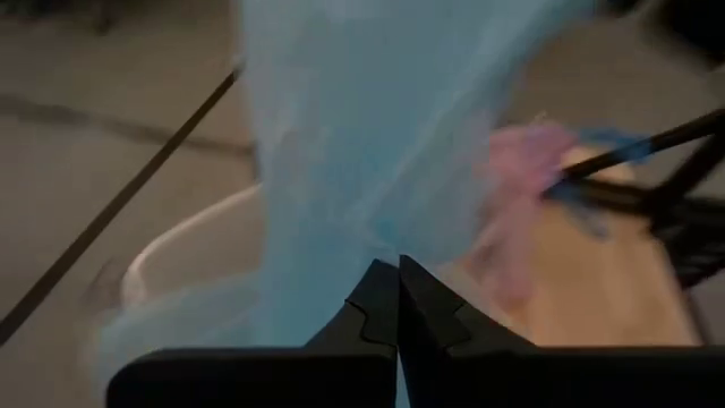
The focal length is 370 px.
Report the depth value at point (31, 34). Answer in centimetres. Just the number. 263
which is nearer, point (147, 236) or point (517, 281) point (517, 281)
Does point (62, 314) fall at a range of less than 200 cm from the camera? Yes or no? Yes
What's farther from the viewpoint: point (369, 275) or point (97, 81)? point (97, 81)
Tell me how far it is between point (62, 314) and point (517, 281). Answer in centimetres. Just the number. 153
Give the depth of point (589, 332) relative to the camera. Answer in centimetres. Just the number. 54
